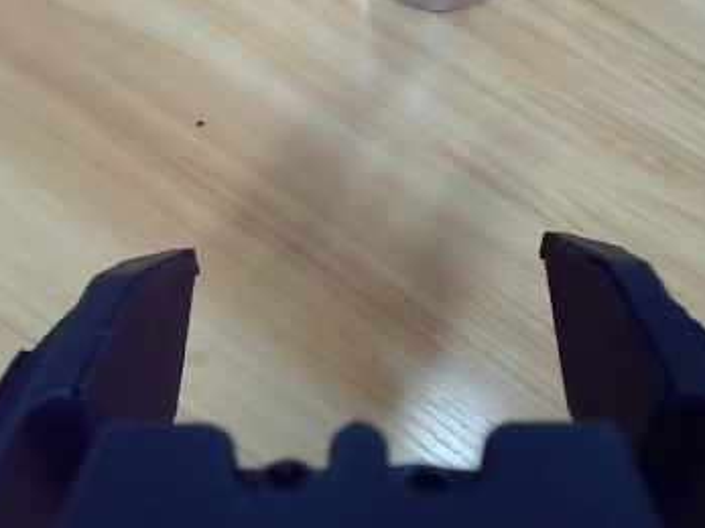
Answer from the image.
[request] Is the distance from the camera to the spot at pixel (338, 518) smaller than the distance from the camera to the spot at pixel (5, 238)?
[reply] Yes
[request] How far is the spot at pixel (474, 364) located from the spot at pixel (5, 238)? Reply in plain English.
[reply] Around 188 mm, point to point.
[request] The spot at pixel (401, 269) is how far from the camera? Reply in plain English.
[reply] Maybe 231 mm.
[request] What depth does the camera see the spot at pixel (474, 364) at? Reply in plain English.
[reply] It's 226 mm away.
[request] what depth is the spot at pixel (387, 120) at
Reply in plain English.
[reply] Estimated at 237 mm.
[request] What's the distance to the spot at pixel (452, 90) from the camera position? Reply in plain English.
[reply] I'd say 238 mm.
[request] What's the z-distance of the spot at pixel (250, 55) from the camera? Reply in plain English.
[reply] Estimated at 242 mm.
